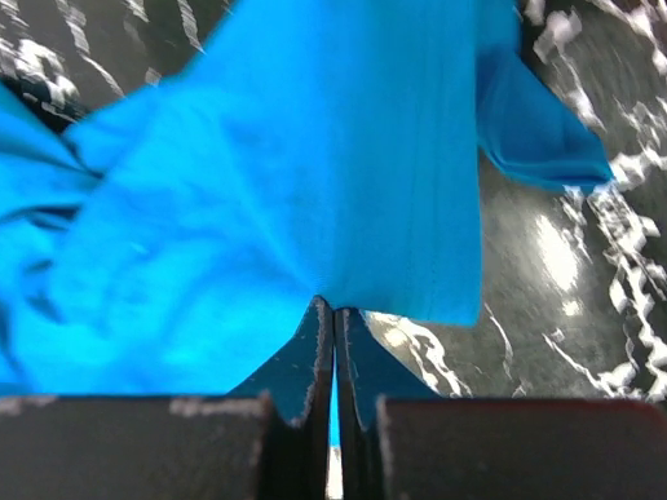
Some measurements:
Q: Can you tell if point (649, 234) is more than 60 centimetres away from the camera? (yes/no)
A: no
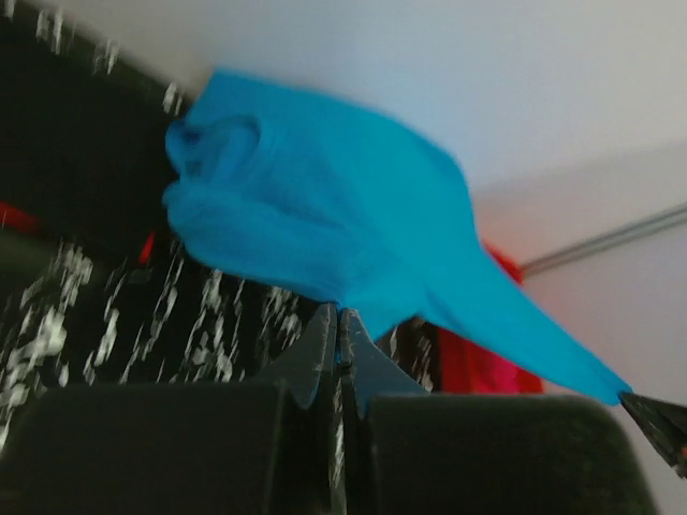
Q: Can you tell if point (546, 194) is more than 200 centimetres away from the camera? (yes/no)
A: no
